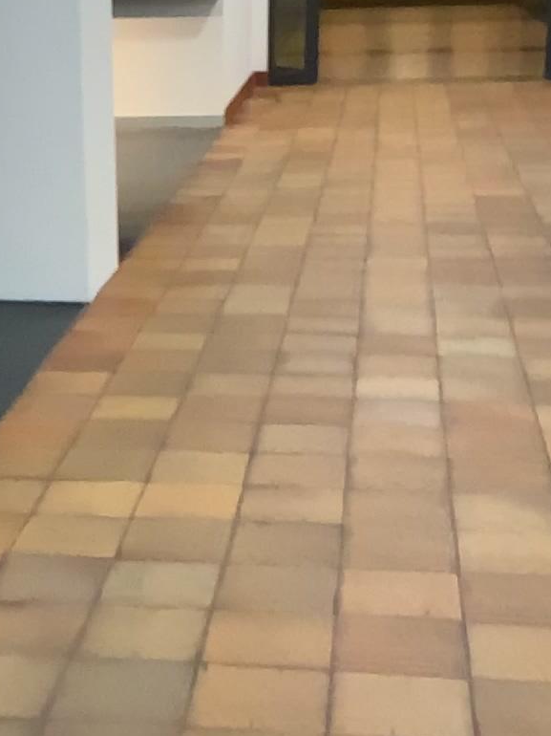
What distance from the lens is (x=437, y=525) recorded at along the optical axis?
11.7ft

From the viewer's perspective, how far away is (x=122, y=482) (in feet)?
12.5

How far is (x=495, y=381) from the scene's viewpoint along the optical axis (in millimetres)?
4659

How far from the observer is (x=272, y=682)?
2.82m
